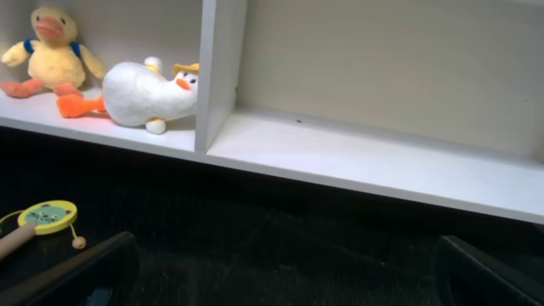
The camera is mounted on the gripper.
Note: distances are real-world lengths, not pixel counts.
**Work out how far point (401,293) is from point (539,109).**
Around 42.9cm.

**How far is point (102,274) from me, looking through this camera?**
Around 7.3cm.

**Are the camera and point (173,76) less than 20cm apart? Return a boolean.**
False

